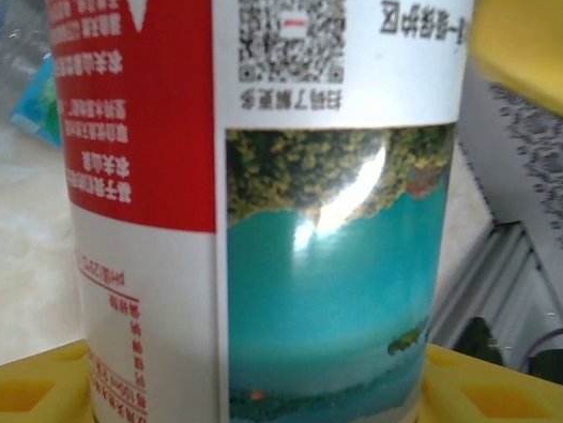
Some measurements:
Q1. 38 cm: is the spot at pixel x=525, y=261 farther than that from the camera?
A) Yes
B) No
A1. A

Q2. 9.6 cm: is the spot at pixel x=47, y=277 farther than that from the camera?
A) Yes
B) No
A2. A

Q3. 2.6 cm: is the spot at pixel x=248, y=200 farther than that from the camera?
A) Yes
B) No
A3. A

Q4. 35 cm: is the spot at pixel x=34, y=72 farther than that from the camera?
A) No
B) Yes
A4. A

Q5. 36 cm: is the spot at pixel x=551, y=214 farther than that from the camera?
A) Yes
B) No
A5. A

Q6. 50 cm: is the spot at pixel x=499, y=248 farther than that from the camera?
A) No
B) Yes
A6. B

